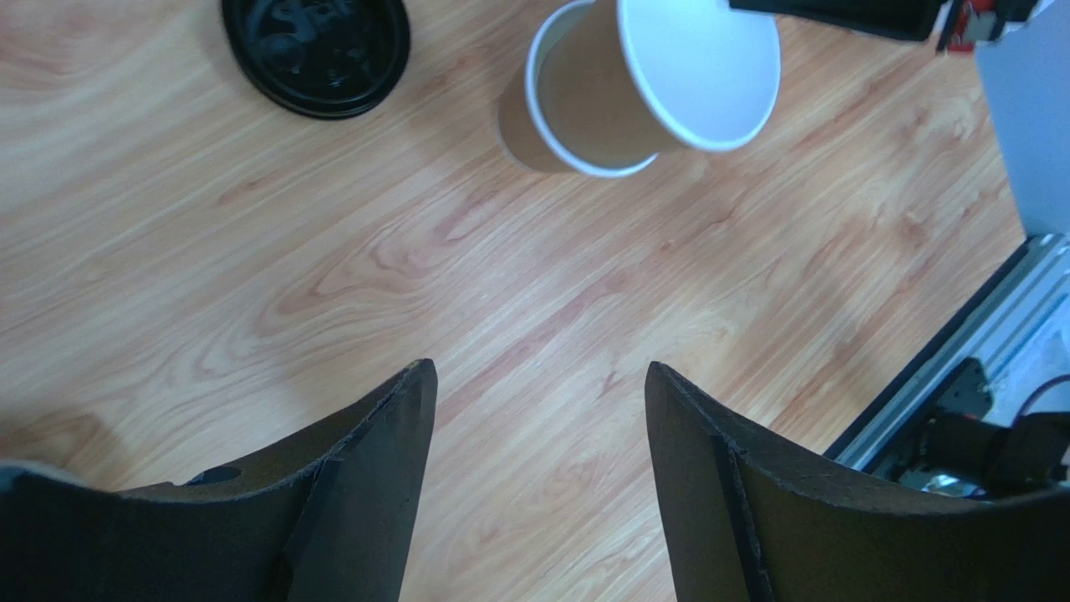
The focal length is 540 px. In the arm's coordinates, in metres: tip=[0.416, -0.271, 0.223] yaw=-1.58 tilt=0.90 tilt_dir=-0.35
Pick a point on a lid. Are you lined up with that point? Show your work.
Lid: at (316, 50)
Spot straight below the gripper: (413, 320)
Offset right in the picture: about -0.056 m
Offset up in the picture: about 0.148 m
Picture right, in the arm's axes = (cos(yaw), sin(yaw)) = (cos(-1.58), sin(-1.58)) = (-0.009, -1.000)
Picture up, in the arm's axes = (-sin(yaw), cos(yaw)) = (1.000, -0.009)
Move = offset right * picture right + offset up * picture up = -0.056 * (-0.009, -1.000) + 0.148 * (1.000, -0.009) = (0.149, 0.055) m
Target = tip + move = (0.416, -0.271) + (0.149, 0.055) = (0.565, -0.216) m
Distance to move = sqrt(0.149^2 + 0.055^2) = 0.159 m
Lined up (within 0.02 m)? 0.159 >= 0.02, so no
